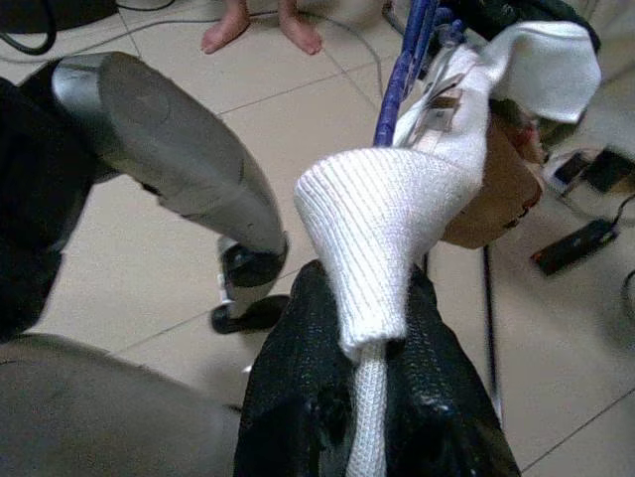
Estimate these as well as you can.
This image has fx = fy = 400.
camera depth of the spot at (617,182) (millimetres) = 1033
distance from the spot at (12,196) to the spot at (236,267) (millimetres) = 346
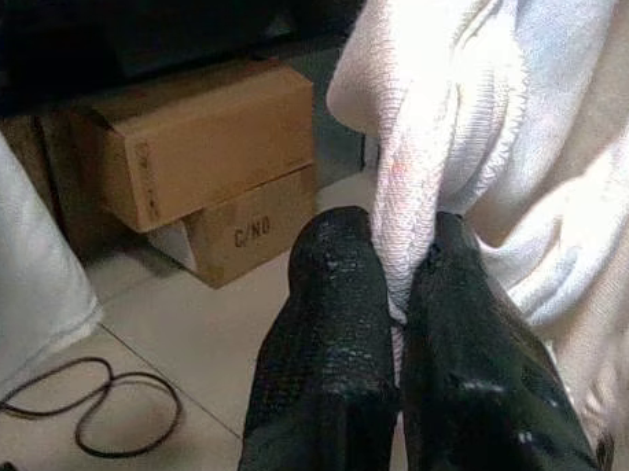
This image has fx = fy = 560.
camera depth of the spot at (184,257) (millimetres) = 1305
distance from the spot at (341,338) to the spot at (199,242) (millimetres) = 1191
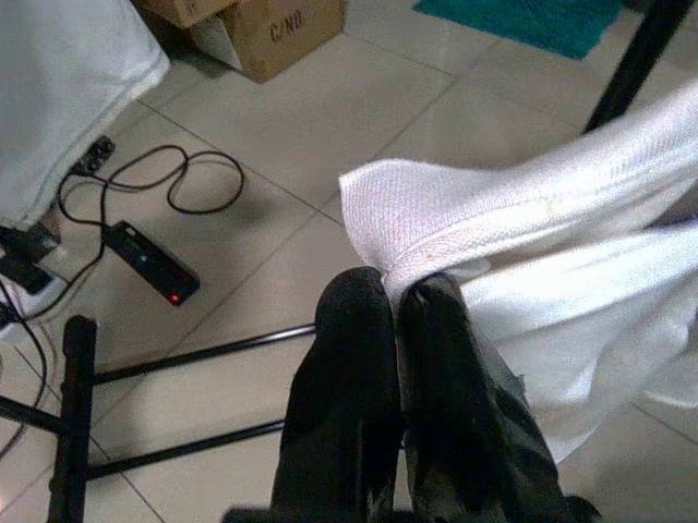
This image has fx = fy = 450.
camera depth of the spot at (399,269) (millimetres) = 81
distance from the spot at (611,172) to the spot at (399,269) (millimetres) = 44
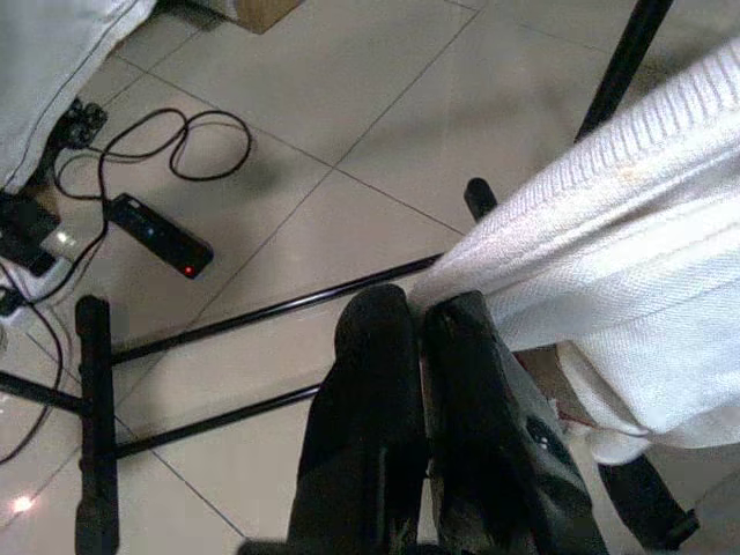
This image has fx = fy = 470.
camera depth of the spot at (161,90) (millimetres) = 1030
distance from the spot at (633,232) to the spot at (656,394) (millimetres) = 63
